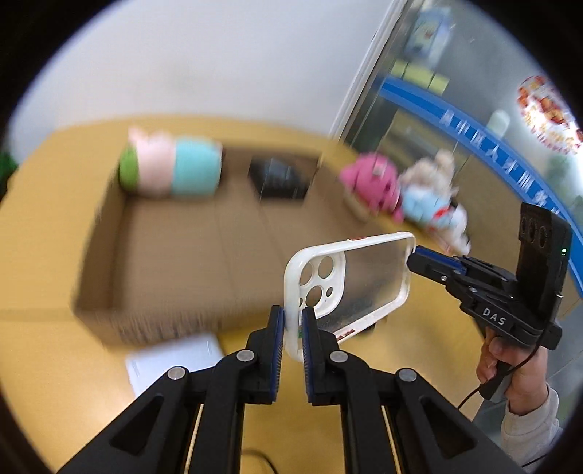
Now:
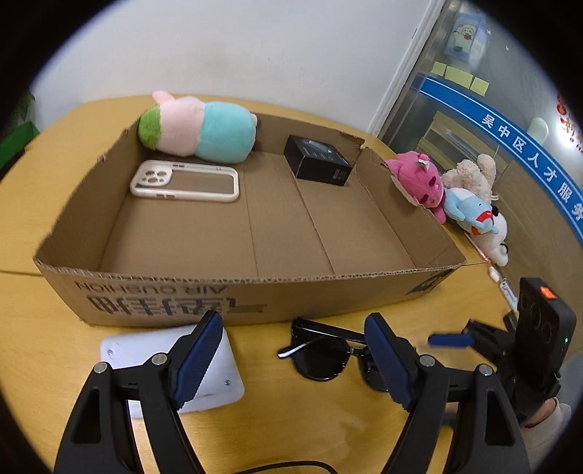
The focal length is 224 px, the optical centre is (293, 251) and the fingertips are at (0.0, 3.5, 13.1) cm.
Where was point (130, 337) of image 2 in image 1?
[148, 353]
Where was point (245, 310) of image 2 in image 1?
[230, 322]
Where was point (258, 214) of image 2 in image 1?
[229, 239]
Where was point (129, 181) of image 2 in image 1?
[119, 225]
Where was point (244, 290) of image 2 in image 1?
[228, 310]
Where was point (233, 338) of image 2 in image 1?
[222, 341]
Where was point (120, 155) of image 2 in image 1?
[110, 207]
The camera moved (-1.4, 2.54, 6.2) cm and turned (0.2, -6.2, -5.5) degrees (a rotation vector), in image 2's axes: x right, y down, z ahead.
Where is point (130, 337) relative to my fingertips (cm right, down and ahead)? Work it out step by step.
Same point in image 1: (148, 353)
Lens distortion: too large to triangulate
Depth ~ 12.4 cm
Right of the camera ~ -12.0 cm
Down from the camera ~ 6.3 cm
From the fingertips = (right, down, depth) - fingertips = (-12.0, 6.3, 12.4) - (0.0, 3.5, 13.1) = (-12.0, 2.8, -0.7) cm
Is that point where the fingertips would close? no
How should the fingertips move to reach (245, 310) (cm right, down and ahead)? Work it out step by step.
Same point in image 1: (230, 322)
Lens distortion: small
With the camera's turn undone = (230, 322) rotated by (-0.2, 6.2, 5.5) degrees = (249, 316)
Disparity in y = 316 - 310 = 6 px, too small to triangulate
Depth ~ 15.5 cm
Right of the camera ~ -3.4 cm
Down from the camera ~ 4.3 cm
From the fingertips = (right, down, depth) - fingertips = (-3.4, 4.3, 15.5) - (0.0, 3.5, 13.1) = (-3.4, 0.8, 2.4) cm
Is that point where the fingertips would close? no
